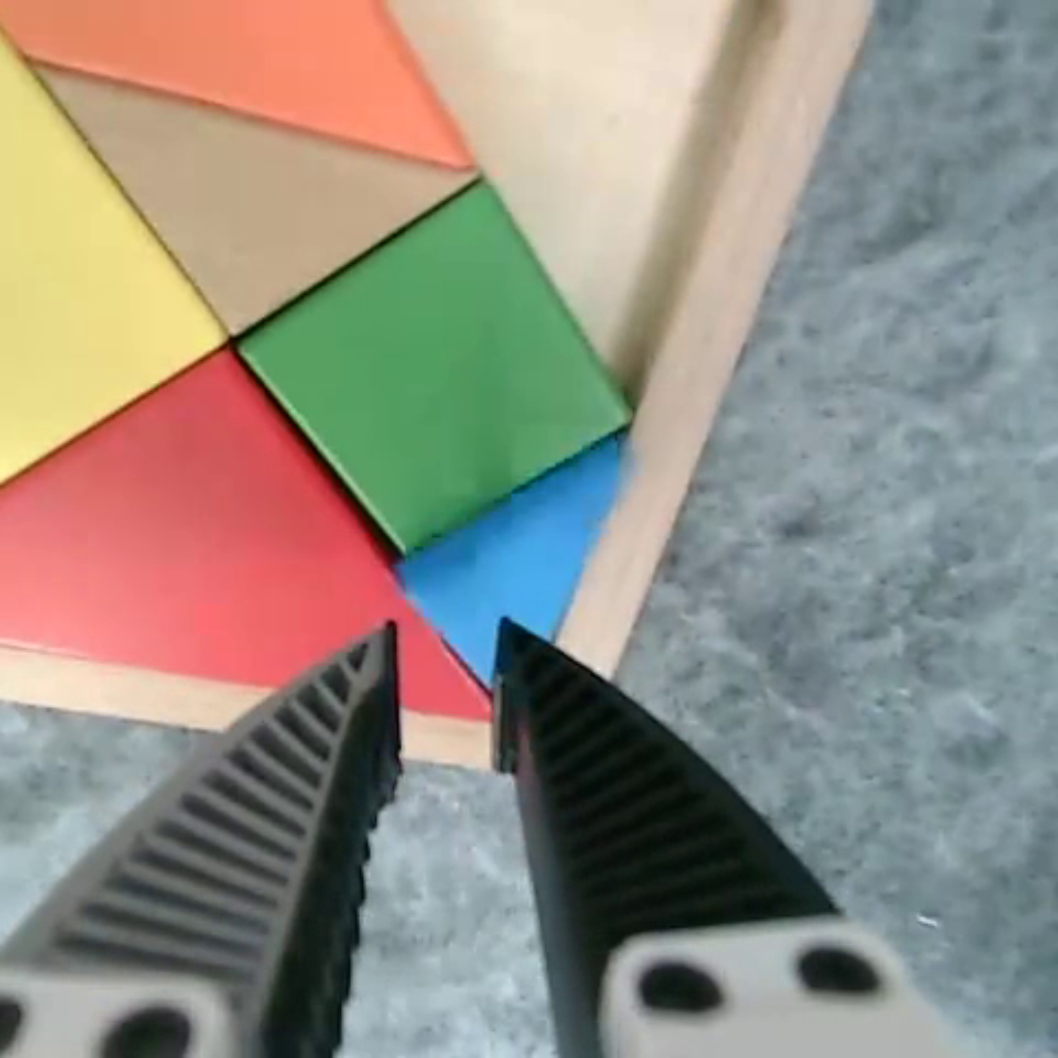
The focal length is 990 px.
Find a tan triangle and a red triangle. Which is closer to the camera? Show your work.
Tan triangle: at (247, 210), depth ≈ 11.6 cm
Red triangle: at (137, 552), depth ≈ 13.6 cm
Depths: 11.6 < 13.6
Answer: tan triangle
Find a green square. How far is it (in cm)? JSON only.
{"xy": [433, 364], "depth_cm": 12.5}
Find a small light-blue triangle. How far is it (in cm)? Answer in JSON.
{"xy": [512, 552], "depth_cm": 13.8}
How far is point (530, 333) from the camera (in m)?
0.12
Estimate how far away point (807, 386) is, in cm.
14.3
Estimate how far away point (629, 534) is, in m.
0.14
